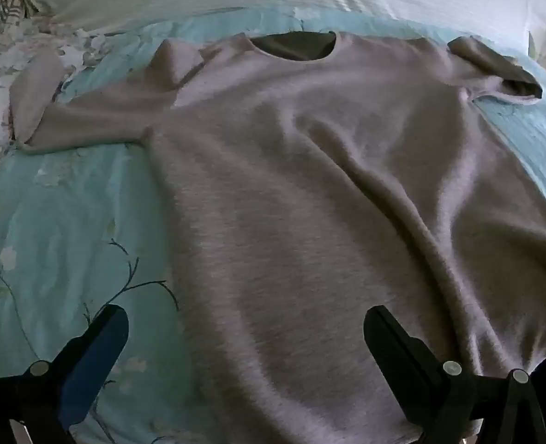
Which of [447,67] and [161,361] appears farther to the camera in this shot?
[447,67]

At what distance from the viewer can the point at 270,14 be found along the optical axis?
1.721 feet

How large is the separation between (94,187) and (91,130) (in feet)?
0.399

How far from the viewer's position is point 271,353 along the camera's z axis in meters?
0.183

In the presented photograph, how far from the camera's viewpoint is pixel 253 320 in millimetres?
196

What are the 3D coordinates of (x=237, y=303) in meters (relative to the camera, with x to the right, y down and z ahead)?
(-0.026, 0.060, 0.203)

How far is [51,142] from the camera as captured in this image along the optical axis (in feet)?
1.113

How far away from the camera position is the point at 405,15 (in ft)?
1.758

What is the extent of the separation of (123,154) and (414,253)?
338 millimetres

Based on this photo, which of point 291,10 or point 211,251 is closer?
point 211,251

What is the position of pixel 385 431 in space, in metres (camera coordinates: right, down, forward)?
(0.080, 0.140, 0.146)

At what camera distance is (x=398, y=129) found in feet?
0.974

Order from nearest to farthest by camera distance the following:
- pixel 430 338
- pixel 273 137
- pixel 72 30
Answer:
pixel 430 338, pixel 273 137, pixel 72 30

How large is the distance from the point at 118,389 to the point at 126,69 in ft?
1.752

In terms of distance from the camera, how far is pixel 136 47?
0.499 metres

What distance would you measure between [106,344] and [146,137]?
30.2 centimetres

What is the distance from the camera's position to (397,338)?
3.28 inches

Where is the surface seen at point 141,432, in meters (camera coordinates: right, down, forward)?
(-0.092, 0.155, 0.153)

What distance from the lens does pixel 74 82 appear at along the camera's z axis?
0.431 m

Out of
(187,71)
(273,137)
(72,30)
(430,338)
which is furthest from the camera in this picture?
(72,30)

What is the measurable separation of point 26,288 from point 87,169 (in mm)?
171

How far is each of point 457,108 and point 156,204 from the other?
0.398m
